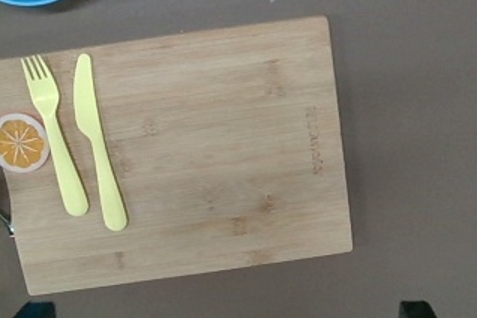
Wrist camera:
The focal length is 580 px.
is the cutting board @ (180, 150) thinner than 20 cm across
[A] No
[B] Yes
[A] No
